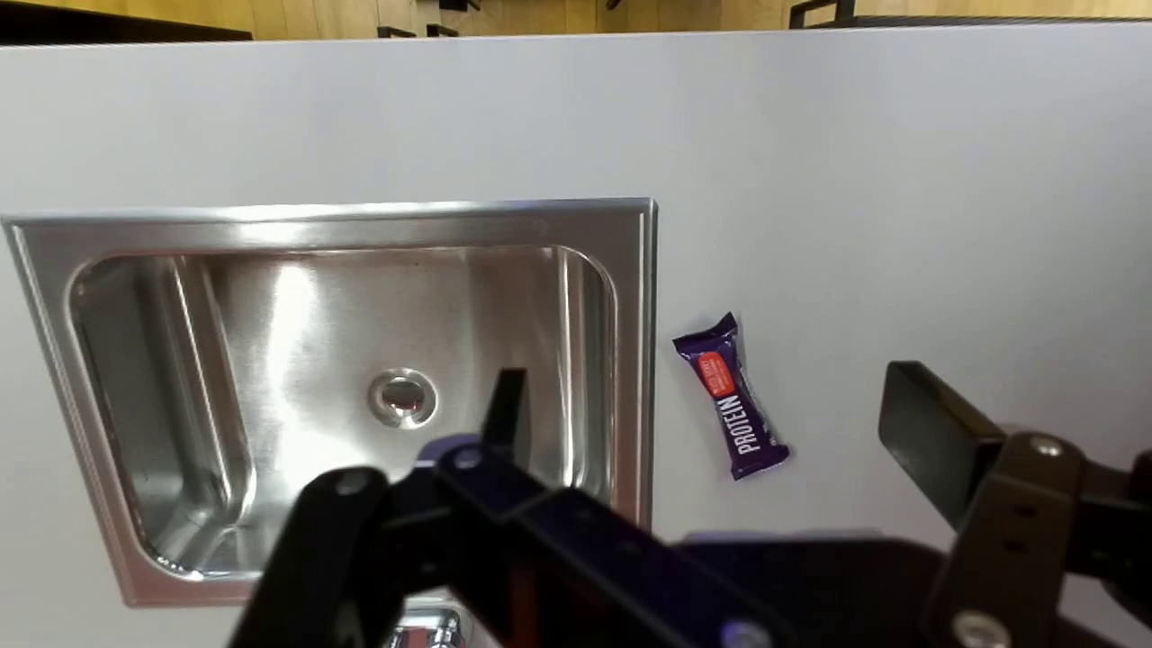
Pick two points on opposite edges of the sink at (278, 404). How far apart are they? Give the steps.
Real size ≈ 49.2 cm
Edges: (63, 413), (654, 389)
Size in pixels = √((654 − 63)² + (413 − 389)²) = 591 px
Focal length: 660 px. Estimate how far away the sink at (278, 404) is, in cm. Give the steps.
Depth = focal length × real size ÷ size in pixels = 660 × 49.2 ÷ 591 = 54.9 cm
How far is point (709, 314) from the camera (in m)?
0.516
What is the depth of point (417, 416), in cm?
66.3
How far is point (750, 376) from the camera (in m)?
0.533
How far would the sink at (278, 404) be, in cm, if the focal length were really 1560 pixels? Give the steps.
Depth = focal length × real size ÷ size in pixels = 1560 × 49.2 ÷ 591 = 129.9 cm
